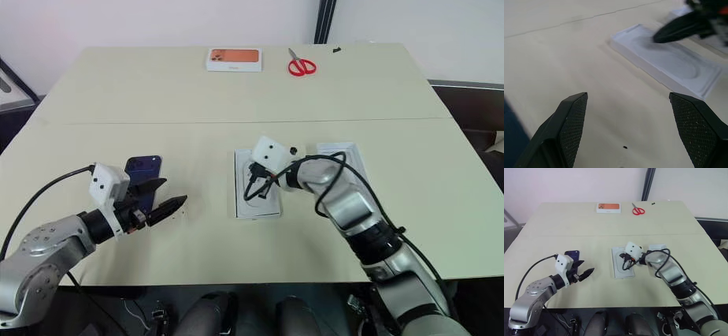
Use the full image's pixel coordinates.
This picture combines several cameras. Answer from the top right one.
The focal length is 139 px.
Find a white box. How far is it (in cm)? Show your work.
Pixel: (625, 44)
Edge pixels: (616, 33), (712, 87)
Size in the image = √((712 − 616)² + (87 − 33)²) = 110 px
Real size ≈ 18.7 cm
Distance = focal length × real size ÷ size in the image = 139 × 18.7 ÷ 110 = 23.6 cm
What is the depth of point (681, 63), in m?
0.234
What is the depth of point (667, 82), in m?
0.206
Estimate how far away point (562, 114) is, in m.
0.067
